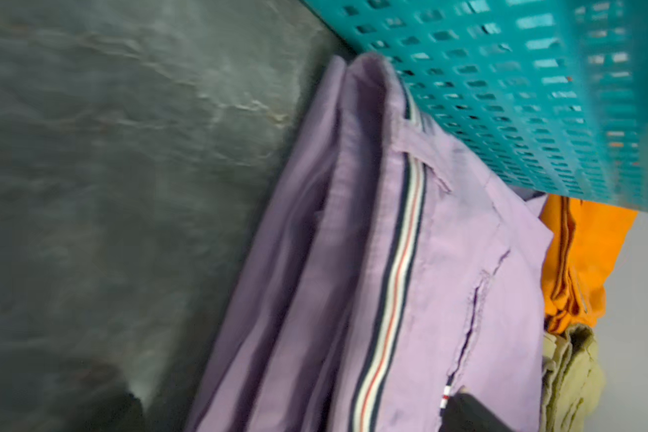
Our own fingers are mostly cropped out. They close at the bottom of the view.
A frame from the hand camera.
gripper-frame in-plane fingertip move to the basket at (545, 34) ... right by 7.7 cm, then up by 9.0 cm
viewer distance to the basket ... 9.8 cm
